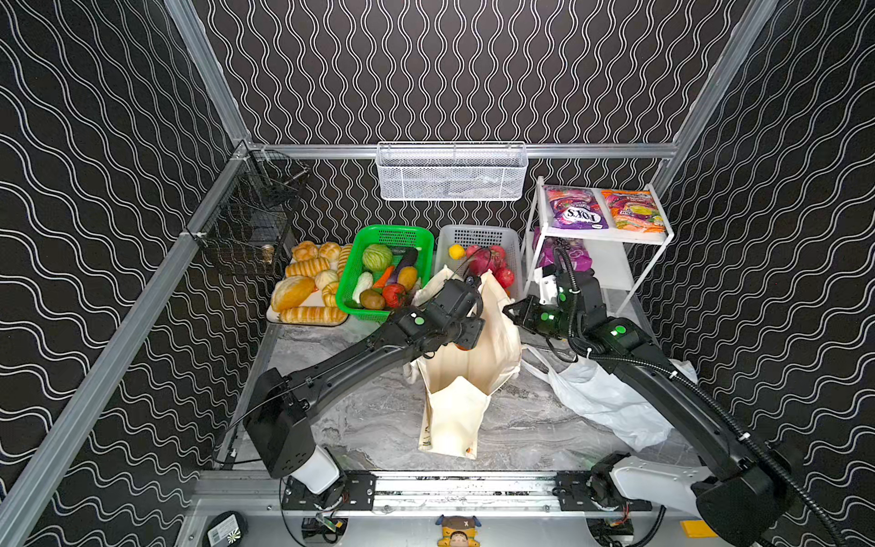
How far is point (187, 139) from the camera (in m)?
0.74
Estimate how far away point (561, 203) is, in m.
0.82
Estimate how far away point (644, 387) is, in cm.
49.6
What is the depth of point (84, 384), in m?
0.51
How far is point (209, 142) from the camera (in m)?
0.82
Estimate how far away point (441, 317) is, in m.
0.59
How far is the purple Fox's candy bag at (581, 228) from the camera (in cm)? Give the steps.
Edges: (553, 229), (609, 228)
Real size: about 13.2 cm
Size in pixels = sqrt((609 - 553)^2 + (229 - 228)^2) = 56 px
Focal length: about 340 px
Depth = focal length * real size / size in pixels = 340 * 13.2 / 56 = 80.1 cm
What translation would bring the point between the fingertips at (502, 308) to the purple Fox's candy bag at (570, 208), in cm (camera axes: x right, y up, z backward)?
16.9, 23.6, -4.6
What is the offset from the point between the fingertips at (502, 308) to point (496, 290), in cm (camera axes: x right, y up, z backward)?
-1.0, 4.2, -2.7
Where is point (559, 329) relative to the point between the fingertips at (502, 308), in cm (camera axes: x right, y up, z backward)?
7.7, -2.9, 14.1
